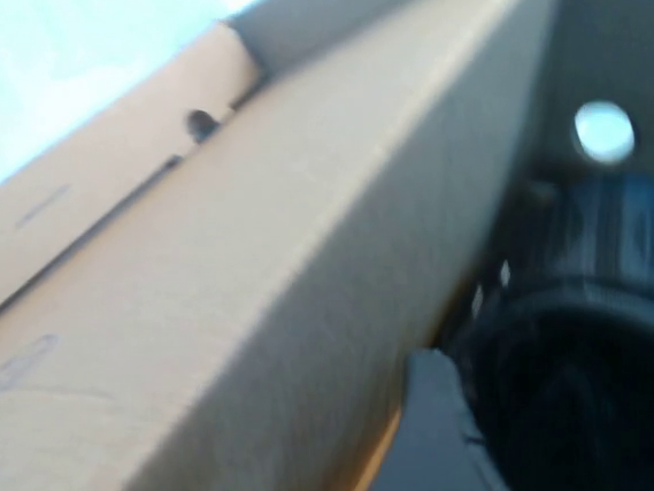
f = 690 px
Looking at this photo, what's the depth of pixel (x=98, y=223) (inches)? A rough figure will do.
13 in

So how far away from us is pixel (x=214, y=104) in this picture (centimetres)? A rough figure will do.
38 cm

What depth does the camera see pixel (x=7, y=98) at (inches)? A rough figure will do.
11 in

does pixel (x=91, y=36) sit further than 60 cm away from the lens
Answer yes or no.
No

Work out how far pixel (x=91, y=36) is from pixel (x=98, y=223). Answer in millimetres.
85 mm

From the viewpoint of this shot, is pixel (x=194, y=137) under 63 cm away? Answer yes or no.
Yes

